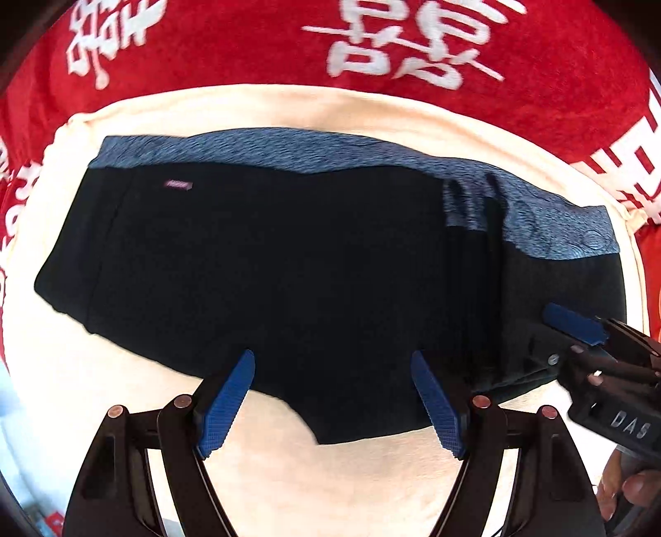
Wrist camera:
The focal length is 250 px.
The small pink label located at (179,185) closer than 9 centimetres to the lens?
no
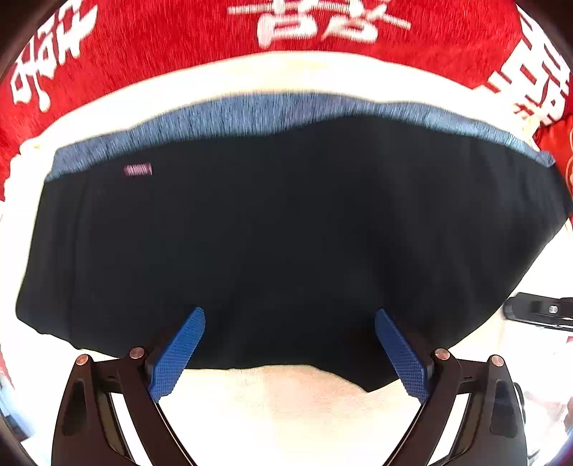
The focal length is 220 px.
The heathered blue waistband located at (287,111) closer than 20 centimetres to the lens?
yes
